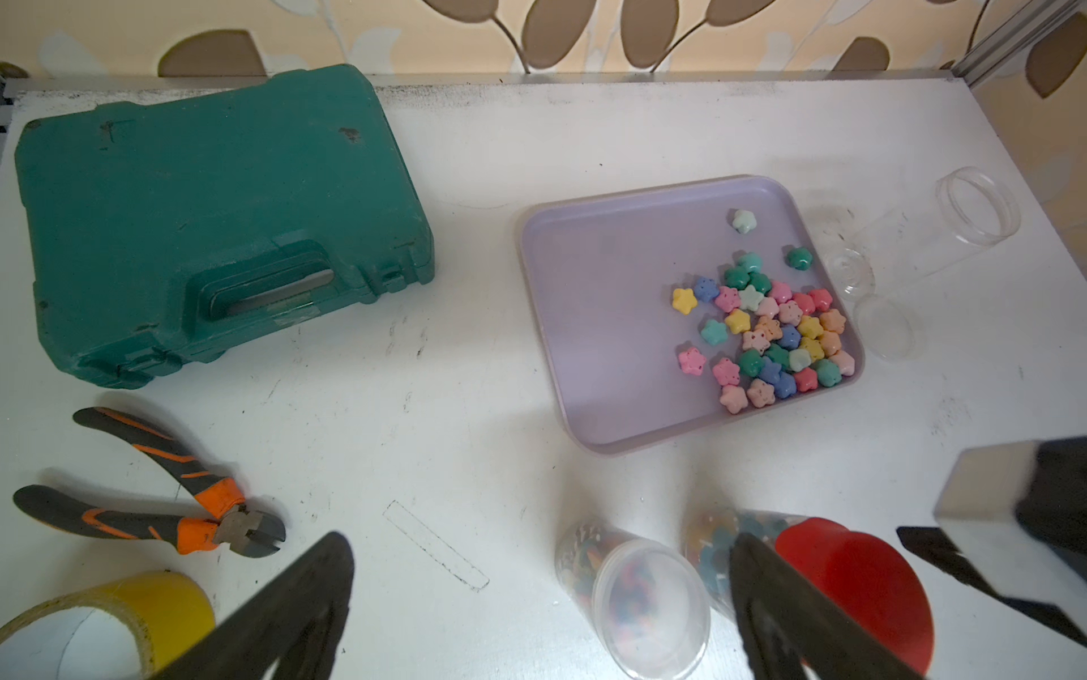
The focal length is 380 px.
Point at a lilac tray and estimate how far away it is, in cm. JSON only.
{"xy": [609, 251], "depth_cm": 36.9}
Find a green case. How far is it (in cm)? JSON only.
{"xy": [228, 213], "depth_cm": 26.9}
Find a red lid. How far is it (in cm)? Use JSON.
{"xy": [855, 568], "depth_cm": 18.7}
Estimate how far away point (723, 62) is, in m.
0.48
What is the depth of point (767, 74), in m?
0.50
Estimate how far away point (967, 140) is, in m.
0.51
